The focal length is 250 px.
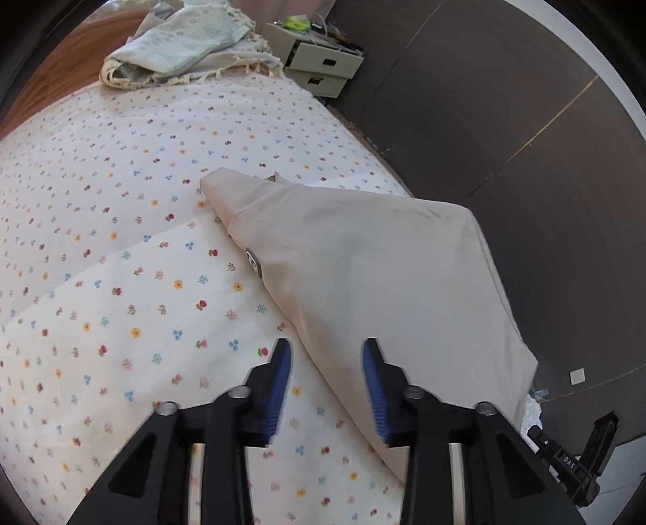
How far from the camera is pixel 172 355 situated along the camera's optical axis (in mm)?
140

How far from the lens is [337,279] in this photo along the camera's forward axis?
167mm

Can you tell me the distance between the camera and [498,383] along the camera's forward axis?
22.1cm

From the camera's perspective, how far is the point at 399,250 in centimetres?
21.3

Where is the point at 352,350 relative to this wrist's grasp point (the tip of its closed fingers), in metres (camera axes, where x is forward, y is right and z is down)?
(0.021, 0.017, 0.009)

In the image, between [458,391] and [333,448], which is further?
[458,391]

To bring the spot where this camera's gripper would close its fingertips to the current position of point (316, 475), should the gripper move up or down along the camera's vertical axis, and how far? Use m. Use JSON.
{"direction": "down", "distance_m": 0.107}

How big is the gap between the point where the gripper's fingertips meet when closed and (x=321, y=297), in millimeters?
35

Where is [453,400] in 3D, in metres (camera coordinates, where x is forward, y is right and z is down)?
(0.180, 0.113, 0.106)

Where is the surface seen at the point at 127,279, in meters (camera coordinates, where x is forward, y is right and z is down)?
(0.145, -0.149, -0.001)

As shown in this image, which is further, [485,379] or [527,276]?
[527,276]

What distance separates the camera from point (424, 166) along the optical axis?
41.18 inches

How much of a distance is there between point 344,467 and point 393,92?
1396 mm

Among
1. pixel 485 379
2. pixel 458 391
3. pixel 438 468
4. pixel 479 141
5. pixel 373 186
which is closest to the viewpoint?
pixel 438 468

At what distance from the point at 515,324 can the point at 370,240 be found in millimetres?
307

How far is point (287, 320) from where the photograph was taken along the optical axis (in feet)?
0.605

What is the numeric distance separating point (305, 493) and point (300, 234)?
0.189 meters

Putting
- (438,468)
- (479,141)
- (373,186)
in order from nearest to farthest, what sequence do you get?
1. (438,468)
2. (373,186)
3. (479,141)

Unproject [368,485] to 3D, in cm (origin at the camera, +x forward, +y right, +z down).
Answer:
(15.2, 3.6, 16.9)

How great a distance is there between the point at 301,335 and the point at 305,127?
0.296 m

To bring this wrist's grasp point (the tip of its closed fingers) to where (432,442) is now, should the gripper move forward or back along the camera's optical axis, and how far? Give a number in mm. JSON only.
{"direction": "back", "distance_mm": 77}

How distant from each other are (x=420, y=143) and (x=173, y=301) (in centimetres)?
122.3

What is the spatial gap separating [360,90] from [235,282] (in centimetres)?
140.7

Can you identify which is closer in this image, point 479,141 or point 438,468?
point 438,468

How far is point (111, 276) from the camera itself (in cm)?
13.9

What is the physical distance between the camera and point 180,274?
165 mm

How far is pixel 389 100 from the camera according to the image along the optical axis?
1000 millimetres
